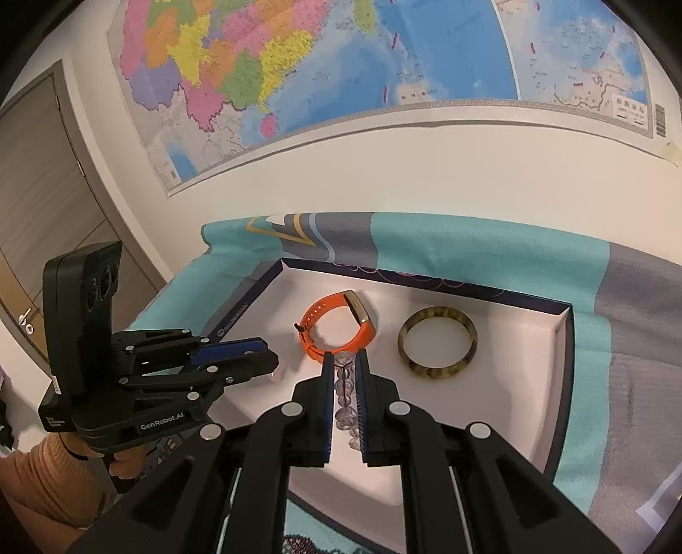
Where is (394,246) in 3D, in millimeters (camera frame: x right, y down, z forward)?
(57, -53, 280)

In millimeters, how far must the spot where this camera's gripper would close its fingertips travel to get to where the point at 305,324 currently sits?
111

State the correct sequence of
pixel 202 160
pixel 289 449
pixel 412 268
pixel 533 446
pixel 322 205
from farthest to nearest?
pixel 202 160 > pixel 322 205 > pixel 412 268 > pixel 533 446 > pixel 289 449

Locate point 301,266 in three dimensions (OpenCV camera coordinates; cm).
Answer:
(-4.6, -3.2, 29.2)

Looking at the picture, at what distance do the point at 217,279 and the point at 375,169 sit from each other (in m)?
0.30

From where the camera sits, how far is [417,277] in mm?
211

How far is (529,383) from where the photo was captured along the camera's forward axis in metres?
0.14

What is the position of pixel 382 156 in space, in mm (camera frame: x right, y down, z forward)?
(41, -140, 235)

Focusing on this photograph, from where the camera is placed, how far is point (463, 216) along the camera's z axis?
0.754 feet

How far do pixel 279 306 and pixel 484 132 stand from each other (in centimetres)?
26.8

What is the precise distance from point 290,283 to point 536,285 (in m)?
0.27

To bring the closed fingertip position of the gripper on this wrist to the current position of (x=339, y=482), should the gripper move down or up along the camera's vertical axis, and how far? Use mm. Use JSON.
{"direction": "down", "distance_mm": 86}

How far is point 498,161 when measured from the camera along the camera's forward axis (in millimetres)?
175

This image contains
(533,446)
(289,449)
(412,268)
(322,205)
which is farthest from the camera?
(322,205)

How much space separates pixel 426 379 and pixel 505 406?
62mm

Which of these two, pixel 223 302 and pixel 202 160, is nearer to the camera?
pixel 223 302

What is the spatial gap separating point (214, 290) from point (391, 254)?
0.885 feet

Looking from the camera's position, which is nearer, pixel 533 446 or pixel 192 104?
pixel 533 446

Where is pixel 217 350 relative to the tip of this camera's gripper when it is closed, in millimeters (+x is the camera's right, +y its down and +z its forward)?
(-94, 5, 46)

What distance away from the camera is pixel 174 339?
0.589ft

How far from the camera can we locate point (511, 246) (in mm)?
201

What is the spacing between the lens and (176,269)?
1107 mm

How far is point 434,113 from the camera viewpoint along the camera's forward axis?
17.6 cm

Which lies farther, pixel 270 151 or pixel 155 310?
pixel 155 310

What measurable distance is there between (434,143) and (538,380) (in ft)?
0.70

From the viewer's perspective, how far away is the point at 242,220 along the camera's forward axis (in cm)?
42.8

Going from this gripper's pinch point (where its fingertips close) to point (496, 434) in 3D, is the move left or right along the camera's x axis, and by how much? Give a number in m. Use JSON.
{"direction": "right", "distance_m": 0.046}
